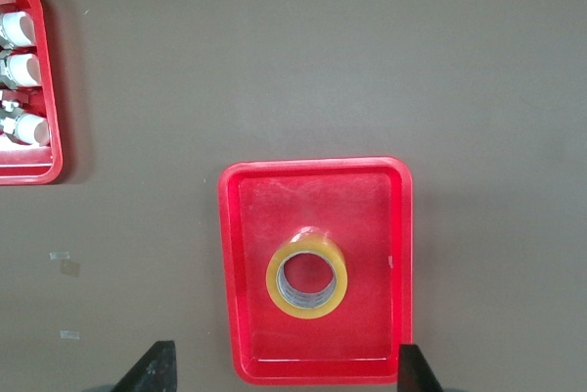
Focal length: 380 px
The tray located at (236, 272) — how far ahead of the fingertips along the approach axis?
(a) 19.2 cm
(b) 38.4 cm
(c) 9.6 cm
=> b
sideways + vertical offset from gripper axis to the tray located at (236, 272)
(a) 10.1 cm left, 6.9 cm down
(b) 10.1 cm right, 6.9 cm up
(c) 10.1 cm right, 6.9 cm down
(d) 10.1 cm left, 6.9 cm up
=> a
